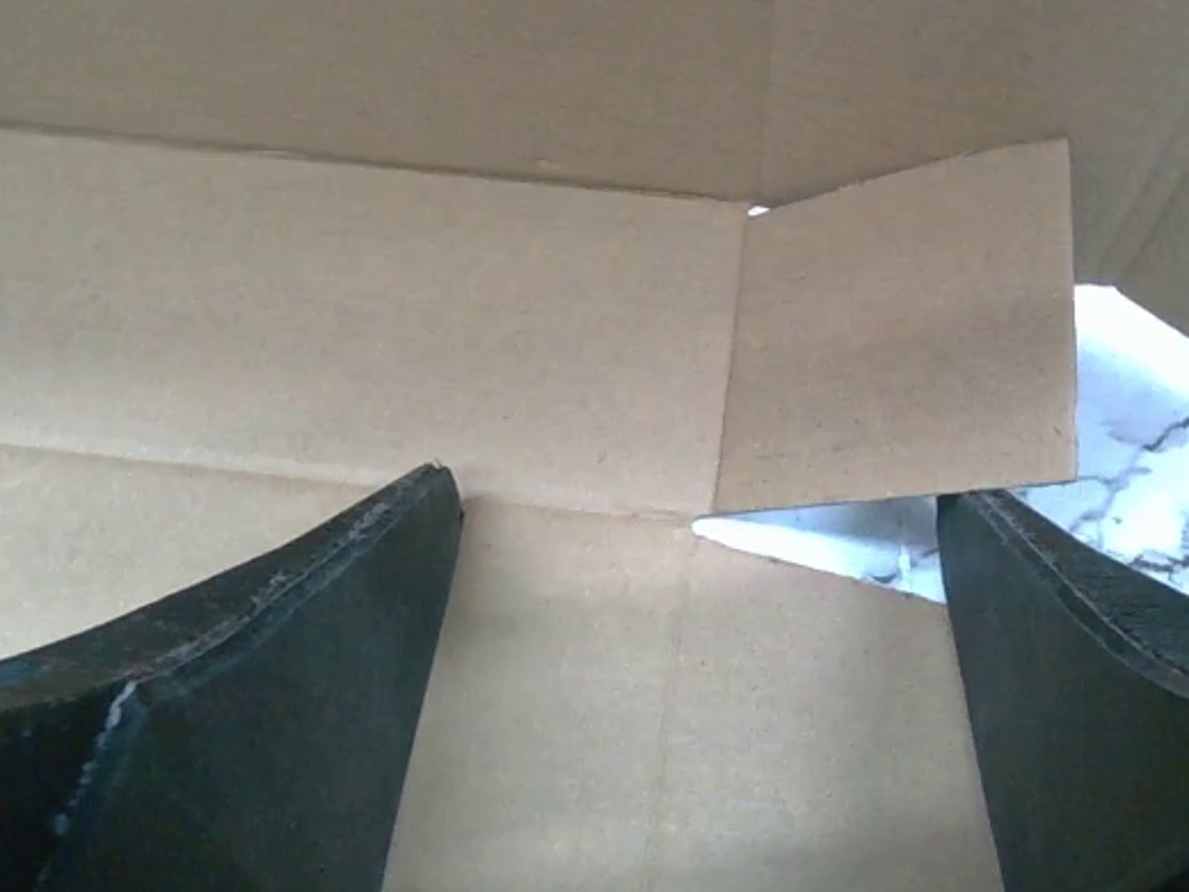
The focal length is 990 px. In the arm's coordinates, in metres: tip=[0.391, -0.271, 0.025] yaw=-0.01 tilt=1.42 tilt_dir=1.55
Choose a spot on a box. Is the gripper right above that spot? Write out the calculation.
Box: at (291, 117)
Spot straight below the gripper: (691, 511)
Gap right in the picture ≈ -0.074 m
Gap up in the picture ≈ 0.069 m
Picture right, in the arm's axes = (cos(yaw), sin(yaw)) = (cos(-0.01), sin(-0.01)) = (1.000, -0.010)
Picture up, in the arm's axes = (-sin(yaw), cos(yaw)) = (0.010, 1.000)
Move = gap right * picture right + gap up * picture up = -0.074 * (1.000, -0.010) + 0.069 * (0.010, 1.000) = (-0.073, 0.070) m
Goal = tip + move = (0.391, -0.271) + (-0.073, 0.070) = (0.318, -0.201) m
Length of the move = sqrt((-0.073)^2 + 0.070^2) = 0.101 m
Lined up (within 0.02 m)? 0.101 >= 0.02, so no
